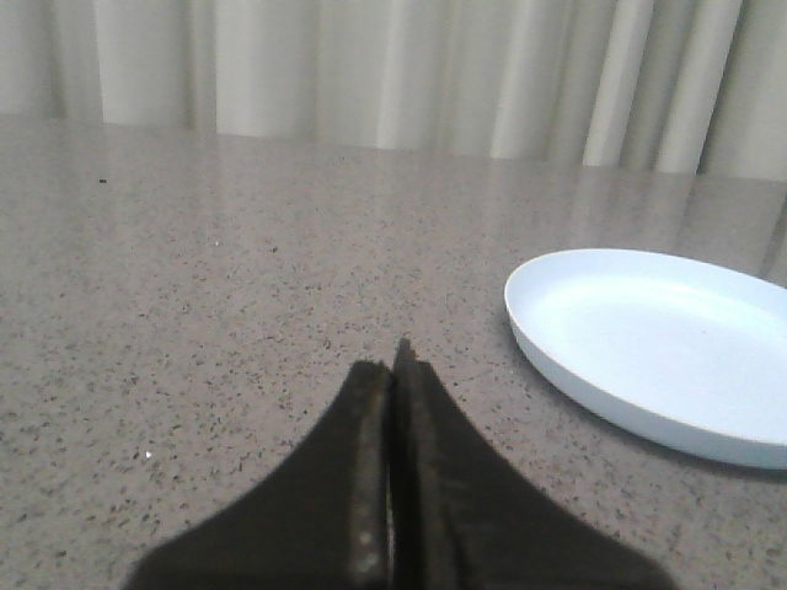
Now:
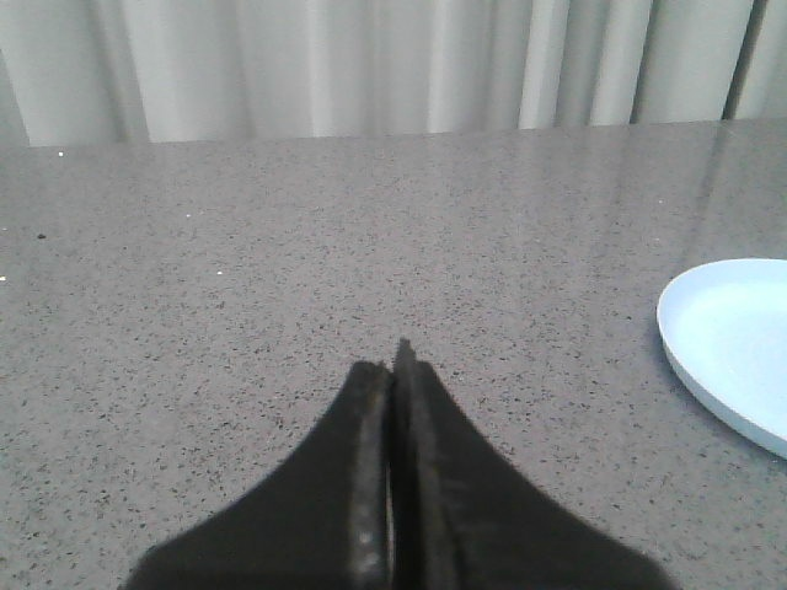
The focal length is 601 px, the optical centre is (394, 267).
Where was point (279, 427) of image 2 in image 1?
[326, 351]
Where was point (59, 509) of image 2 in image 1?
[81, 386]
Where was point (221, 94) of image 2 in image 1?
[293, 95]
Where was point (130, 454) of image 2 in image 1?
[165, 351]
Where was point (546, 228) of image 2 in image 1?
[615, 236]
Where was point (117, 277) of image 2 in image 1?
[171, 219]
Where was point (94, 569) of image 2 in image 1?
[109, 442]
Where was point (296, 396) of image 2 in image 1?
[347, 329]
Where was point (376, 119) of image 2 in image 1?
[440, 139]
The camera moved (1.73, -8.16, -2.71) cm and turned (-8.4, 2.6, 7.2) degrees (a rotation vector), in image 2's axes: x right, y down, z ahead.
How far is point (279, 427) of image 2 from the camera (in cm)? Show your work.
Same point in image 1: (326, 351)
Lens distortion: small
Corrected for the turn = (326, 351) rotated by (8.4, -2.6, -7.2) degrees = (305, 272)
Shift in y = 272 - 427 = -155 px
Pixels from centre = 272 - 267 = 5 px
Depth = (focal length * move down - pixels from centre * move ahead) / shift = (601 * (-8.16) - 5 * (-2.71)) / (-155) = (-4904.16 - (-13.55)) / (-155) = -4890.61 / (-155) = 31.6 cm
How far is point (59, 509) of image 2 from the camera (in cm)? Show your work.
Same point in image 1: (81, 386)
Lens distortion: small
Corrected for the turn = (81, 386) rotated by (8.4, -2.6, -7.2) degrees = (65, 338)
Shift in y = 338 - 509 = -171 px
Pixels from centre = 338 - 267 = 71 px
Depth = (focal length * move down - pixels from centre * move ahead) / shift = (601 * (-8.16) - 71 * (-2.71)) / (-171) = (-4904.16 - (-192.41)) / (-171) = -4711.75 / (-171) = 27.6 cm
